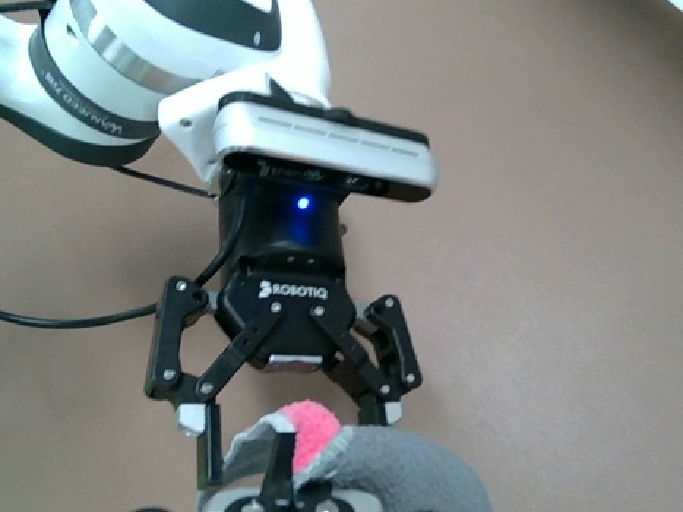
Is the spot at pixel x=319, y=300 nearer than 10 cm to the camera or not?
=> No
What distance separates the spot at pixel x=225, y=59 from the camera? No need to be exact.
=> 0.32 m
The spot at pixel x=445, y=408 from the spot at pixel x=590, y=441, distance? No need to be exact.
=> 0.12 m
